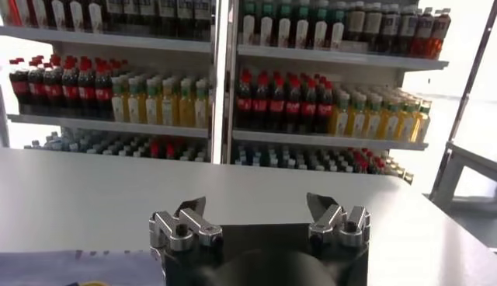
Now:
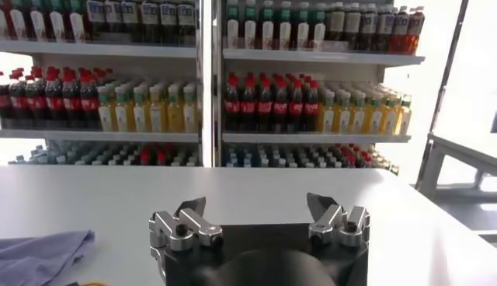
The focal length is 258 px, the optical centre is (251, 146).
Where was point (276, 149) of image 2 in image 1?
[286, 149]
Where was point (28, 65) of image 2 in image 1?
[48, 53]
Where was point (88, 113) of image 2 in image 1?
[102, 102]
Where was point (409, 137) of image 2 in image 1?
[426, 145]
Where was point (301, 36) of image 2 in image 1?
[318, 35]
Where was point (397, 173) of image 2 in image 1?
[410, 182]
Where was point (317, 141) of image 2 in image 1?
[329, 144]
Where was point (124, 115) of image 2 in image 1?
[136, 107]
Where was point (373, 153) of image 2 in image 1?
[387, 159]
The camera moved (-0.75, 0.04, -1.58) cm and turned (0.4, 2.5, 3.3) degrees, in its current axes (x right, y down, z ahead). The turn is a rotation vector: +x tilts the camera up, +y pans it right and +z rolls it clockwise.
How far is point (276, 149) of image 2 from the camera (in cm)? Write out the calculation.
In image 1: (286, 149)
Lens distortion: small
Corrected for the turn = (286, 149) rotated by (-0.4, -2.5, -3.3) degrees = (275, 149)
Disparity in x = 275 - 276 = -1 px, too small to triangulate
Depth by eye ≈ 132.7 cm
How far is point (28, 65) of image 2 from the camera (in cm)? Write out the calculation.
In image 1: (48, 53)
Lens distortion: small
Corrected for the turn = (48, 53) rotated by (-0.4, -2.5, -3.3) degrees = (24, 64)
Disparity in x = 24 - 28 = -4 px, too small to triangulate
Depth by eye ≈ 139.2 cm
